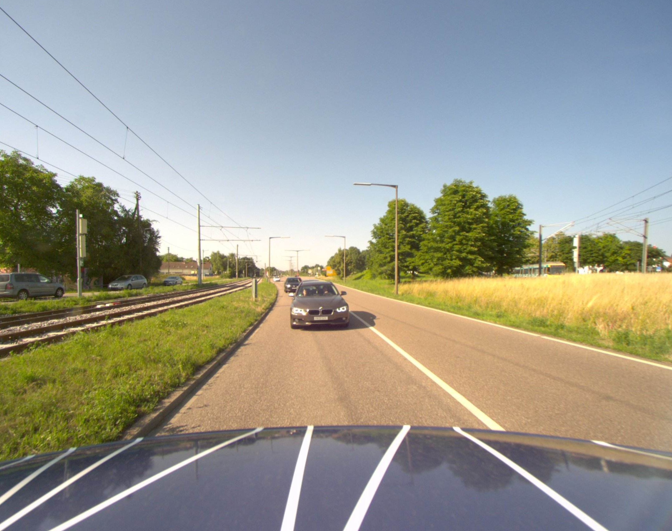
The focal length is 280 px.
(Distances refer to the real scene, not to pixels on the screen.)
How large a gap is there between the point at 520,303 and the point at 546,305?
1575 mm

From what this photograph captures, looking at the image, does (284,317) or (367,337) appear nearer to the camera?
(367,337)

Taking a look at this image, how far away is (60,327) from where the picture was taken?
26.1 feet

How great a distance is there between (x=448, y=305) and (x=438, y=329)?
6.99 m

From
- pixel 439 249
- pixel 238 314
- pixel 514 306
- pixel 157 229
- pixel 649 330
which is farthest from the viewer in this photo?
pixel 157 229

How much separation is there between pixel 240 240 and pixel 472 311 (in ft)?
94.5

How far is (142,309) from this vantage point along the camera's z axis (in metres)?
12.6

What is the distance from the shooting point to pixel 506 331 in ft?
29.1

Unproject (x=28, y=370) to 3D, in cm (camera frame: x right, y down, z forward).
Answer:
(-426, 145, 349)

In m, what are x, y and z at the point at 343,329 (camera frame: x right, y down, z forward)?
(0.20, 1.98, 8.71)

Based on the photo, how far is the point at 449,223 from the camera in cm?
2829

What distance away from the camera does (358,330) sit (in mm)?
8929

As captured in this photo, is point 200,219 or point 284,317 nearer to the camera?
point 284,317

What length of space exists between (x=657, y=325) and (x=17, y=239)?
38150 millimetres

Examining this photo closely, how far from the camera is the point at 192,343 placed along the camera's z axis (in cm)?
590

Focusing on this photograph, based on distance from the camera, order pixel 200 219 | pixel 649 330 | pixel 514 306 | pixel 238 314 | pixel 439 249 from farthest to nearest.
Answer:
pixel 200 219 → pixel 439 249 → pixel 514 306 → pixel 238 314 → pixel 649 330

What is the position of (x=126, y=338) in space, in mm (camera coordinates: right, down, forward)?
(-4526, 1565, 5656)

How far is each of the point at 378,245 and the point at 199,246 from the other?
22426 mm

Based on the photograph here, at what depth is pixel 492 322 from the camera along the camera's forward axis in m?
9.73

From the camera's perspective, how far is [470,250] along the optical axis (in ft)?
91.1

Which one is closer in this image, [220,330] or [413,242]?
[220,330]

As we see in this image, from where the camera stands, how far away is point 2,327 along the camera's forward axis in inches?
325

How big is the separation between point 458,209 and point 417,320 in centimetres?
2080
